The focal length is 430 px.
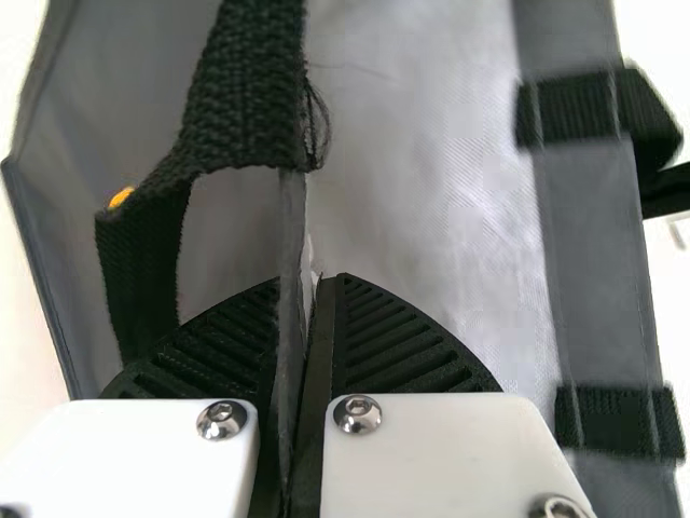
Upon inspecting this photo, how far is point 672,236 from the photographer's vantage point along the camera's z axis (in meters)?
0.315

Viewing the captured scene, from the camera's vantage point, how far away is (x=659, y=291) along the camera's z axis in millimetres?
342

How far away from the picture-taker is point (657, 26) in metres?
0.275

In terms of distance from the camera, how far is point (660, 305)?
13.65 inches
